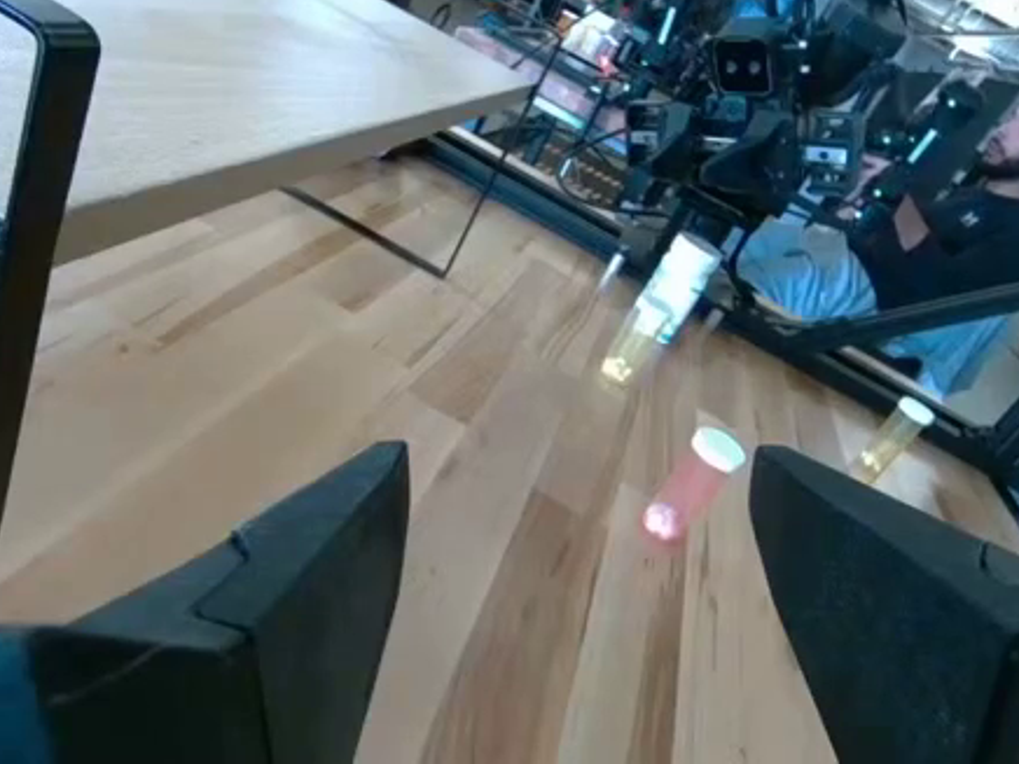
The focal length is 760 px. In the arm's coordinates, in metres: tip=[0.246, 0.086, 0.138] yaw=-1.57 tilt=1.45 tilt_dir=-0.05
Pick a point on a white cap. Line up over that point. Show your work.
White cap: pixel (716, 447)
Going straight down, the gripper lands: below the image
Gap right in the image ≈ 0.137 m
Gap up in the image ≈ 0.221 m
Image right, in the arm's axes = (cos(yaw), sin(yaw)) = (cos(-1.57), sin(-1.57)) = (0.001, -1.000)
Image up, in the arm's axes = (-sin(yaw), cos(yaw)) = (1.000, 0.001)
Move = gap right × image right + gap up × image up = 0.137 × (0.001, -1.000) + 0.221 × (1.000, 0.001) = (0.221, -0.137) m
Goal = tip + move = (0.246, 0.086) + (0.221, -0.137) = (0.467, -0.051) m
Length of the move = √(0.221² + (-0.137)²) = 0.260 m
Lined up before the move (within 0.02 m)? 0.260 ≥ 0.02, so no
